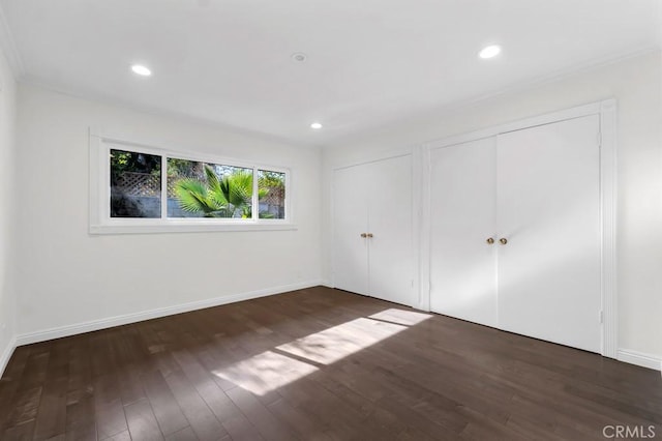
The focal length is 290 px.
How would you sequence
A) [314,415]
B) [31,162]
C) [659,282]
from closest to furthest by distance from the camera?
[314,415]
[659,282]
[31,162]

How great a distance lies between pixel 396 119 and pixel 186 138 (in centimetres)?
279

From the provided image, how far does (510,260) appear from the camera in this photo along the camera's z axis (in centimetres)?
298

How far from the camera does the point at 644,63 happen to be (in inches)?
90.3

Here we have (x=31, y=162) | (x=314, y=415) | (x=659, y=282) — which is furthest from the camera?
(x=31, y=162)

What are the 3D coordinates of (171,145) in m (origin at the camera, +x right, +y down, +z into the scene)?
(-2.03, -0.95, 3.63)

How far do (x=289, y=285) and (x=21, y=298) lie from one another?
3080 mm

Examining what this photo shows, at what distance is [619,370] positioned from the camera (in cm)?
222

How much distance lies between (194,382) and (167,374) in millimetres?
294

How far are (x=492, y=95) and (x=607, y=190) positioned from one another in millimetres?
1395

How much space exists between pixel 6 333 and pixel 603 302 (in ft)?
16.6

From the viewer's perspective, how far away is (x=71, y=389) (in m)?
2.01

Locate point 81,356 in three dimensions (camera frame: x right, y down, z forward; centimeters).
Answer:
(-218, 119, 250)

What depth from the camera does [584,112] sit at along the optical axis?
8.32 feet

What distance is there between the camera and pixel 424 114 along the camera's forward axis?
363 centimetres

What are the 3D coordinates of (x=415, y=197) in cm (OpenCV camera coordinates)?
(112, -31, 381)

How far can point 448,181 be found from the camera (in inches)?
137

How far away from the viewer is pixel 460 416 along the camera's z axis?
1.72m

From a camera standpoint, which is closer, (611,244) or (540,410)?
(540,410)

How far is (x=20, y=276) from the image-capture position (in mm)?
2715

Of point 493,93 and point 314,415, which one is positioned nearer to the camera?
point 314,415

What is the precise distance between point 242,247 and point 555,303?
3.80 metres

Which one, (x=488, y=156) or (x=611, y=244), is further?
(x=488, y=156)
